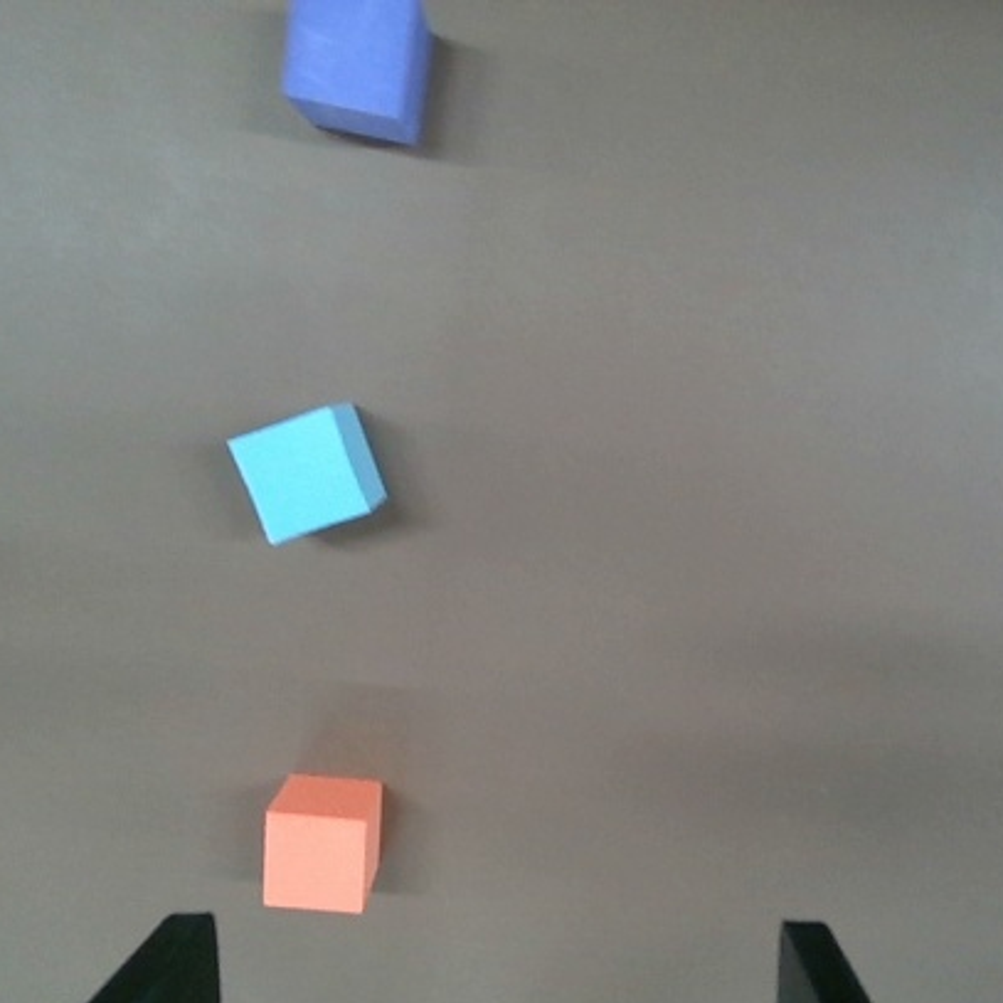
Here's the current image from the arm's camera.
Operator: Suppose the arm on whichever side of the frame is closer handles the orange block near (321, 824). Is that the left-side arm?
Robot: yes
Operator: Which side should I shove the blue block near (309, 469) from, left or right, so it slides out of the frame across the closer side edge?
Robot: right
